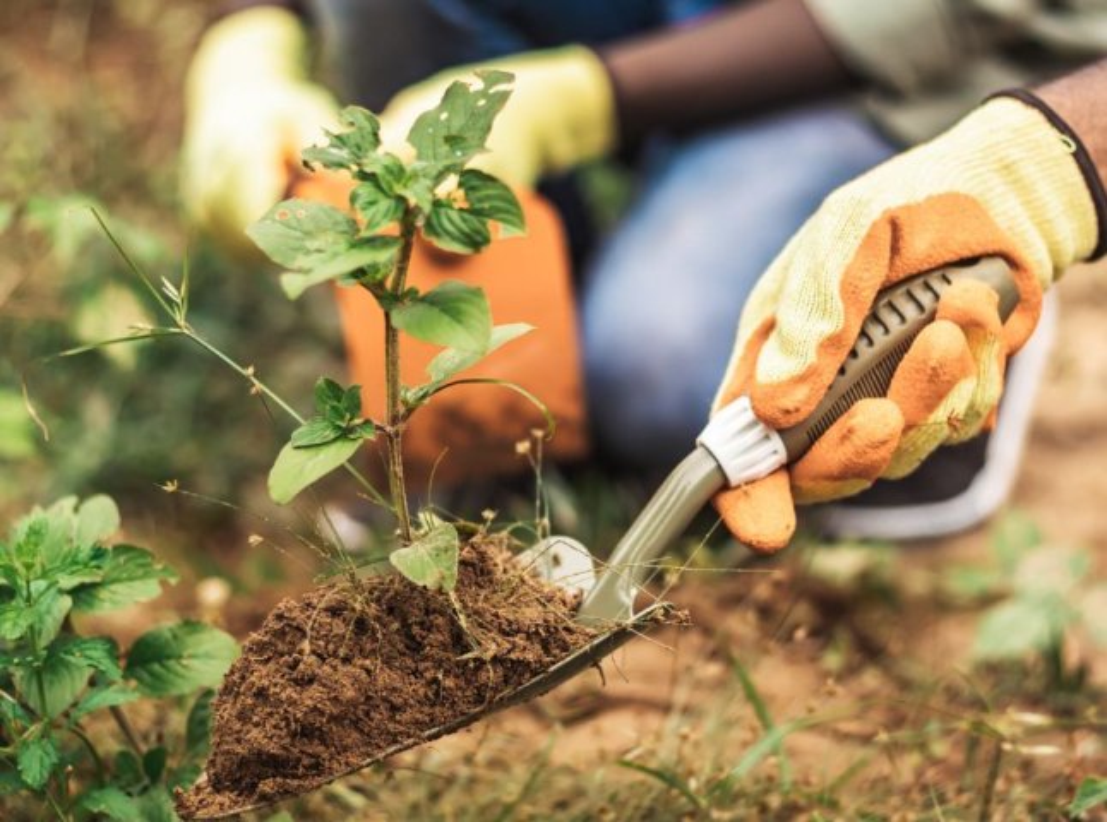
(1) How far from the yellow and orange glove at <247, 120> is the seedling at <403, 307>? Use a full sentence.
Solution: As the crow flies, the seedling at <403, 307> to the yellow and orange glove at <247, 120> is 454 millimeters.
(2) Tell me how far into the scene the seedling at <403, 307> sits, measured from the camera. Use a full sentence.
Solution: The seedling at <403, 307> appears at a camera distance of 648 millimeters.
(3) Depth-wise, which is further back, the plant stem at <394, 382> or the yellow and orange glove at <247, 120>? Use a full sentence.
Solution: Depth comparison of the plant stem at <394, 382> and the yellow and orange glove at <247, 120>: the farther is the yellow and orange glove.
(4) How far back from the lens is the spot at <861, 615>? Use a full sentence.
Solution: Relative to the camera, the spot at <861, 615> sits at a depth of 1020 millimeters.
(5) Give the depth of the spot at <540, 381> relative to the camera. Use a full sentence.
Solution: From where the picture was taken, the spot at <540, 381> is about 1036 millimeters away.
